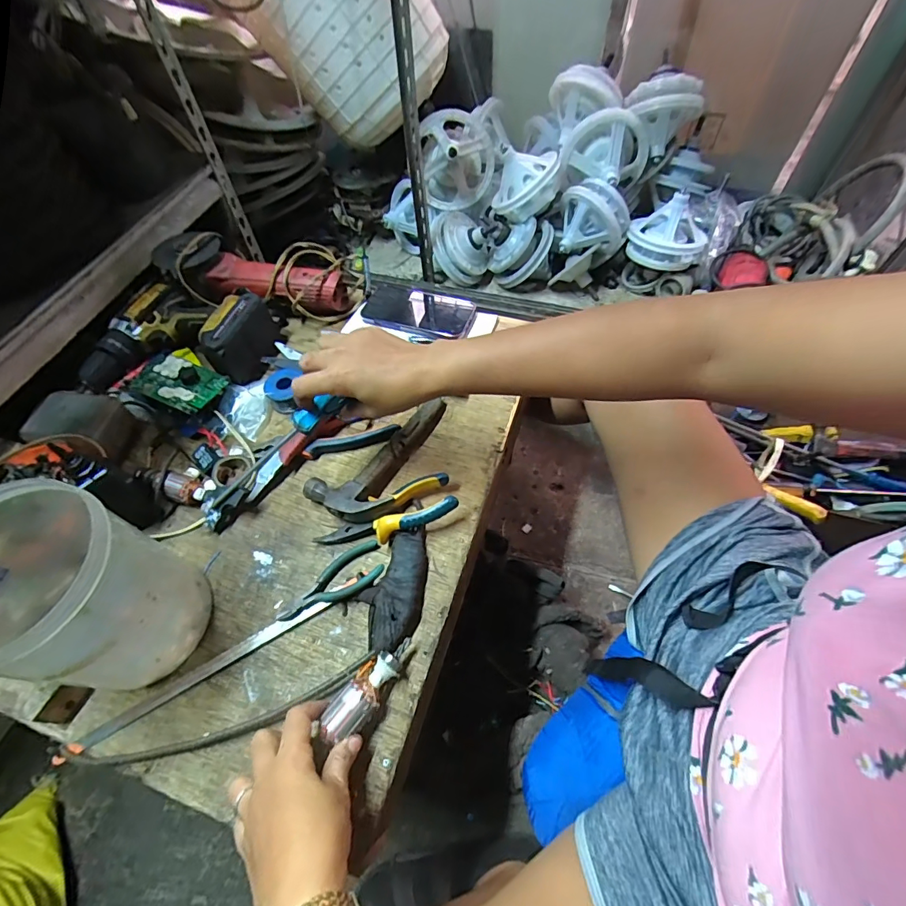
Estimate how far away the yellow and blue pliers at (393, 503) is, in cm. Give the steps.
Edge pixels: (302, 492), (448, 485)
True span across the line of sight ≈ 15.8 cm
Span in pixels = √((448 − 302)² + (492 − 485)²) = 146 px
Focal length ≈ 450 px
Distance = focal length × true span ÷ span in pixels = 450 × 15.8 ÷ 146 = 48.7 cm
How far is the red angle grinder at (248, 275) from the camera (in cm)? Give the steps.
Edge pixels: (154, 249), (350, 306)
True span across the line of sight ≈ 30.7 cm
Span in pixels = √((350 − 154)² + (306 − 249)²) = 204 px
Distance = focal length × true span ÷ span in pixels = 450 × 30.7 ÷ 204 = 67.7 cm
